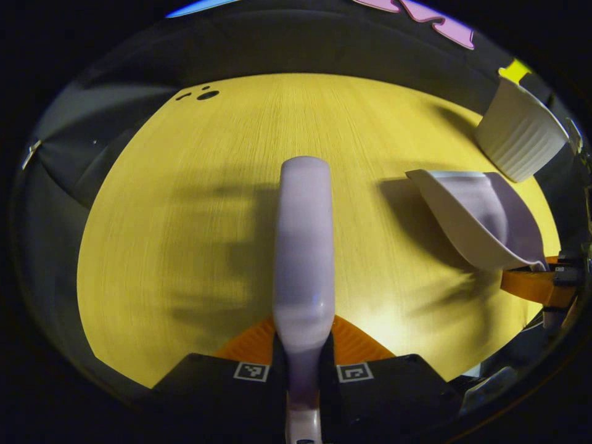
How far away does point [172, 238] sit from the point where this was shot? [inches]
About 7.2 inches.
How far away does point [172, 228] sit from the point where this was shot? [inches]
About 7.4 inches.
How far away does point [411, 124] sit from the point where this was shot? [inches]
About 10.7 inches.
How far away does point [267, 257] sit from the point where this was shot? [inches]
About 6.9 inches.
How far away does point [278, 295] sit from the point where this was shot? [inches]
About 4.0 inches.
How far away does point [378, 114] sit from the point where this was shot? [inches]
About 11.0 inches.
